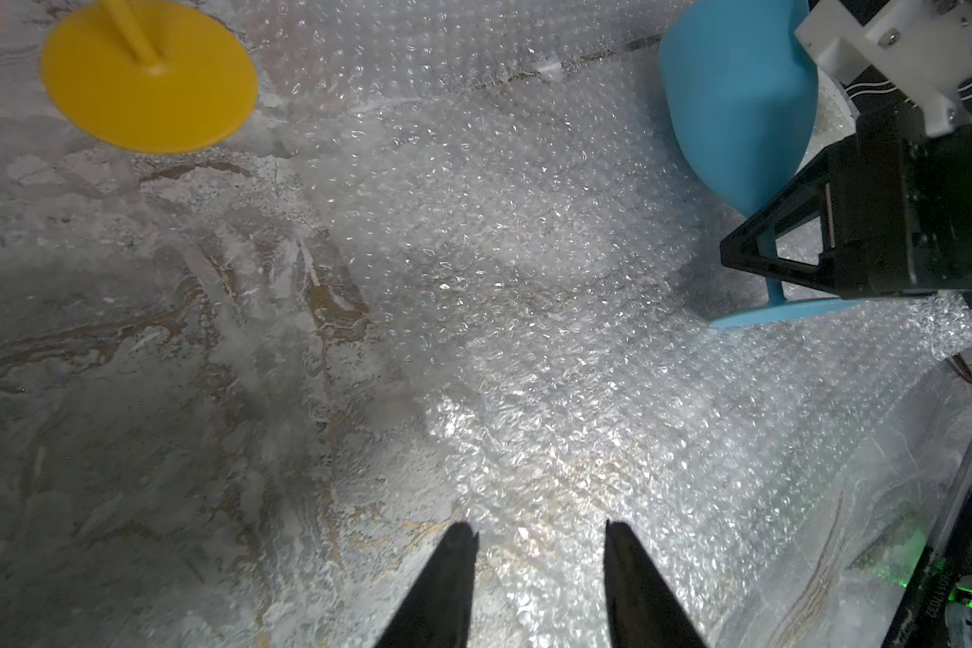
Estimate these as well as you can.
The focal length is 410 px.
fingertip advance needed to reach the light blue goblet at x=737, y=96: 19.0cm
the bubble wrap at x=537, y=288 offset from the jaw tips along pointing direction: 14.7cm
the light blue goblet at x=737, y=96 left-right relation to gripper: right
sideways move to the bubble wrap at x=537, y=288: left: 0.4cm
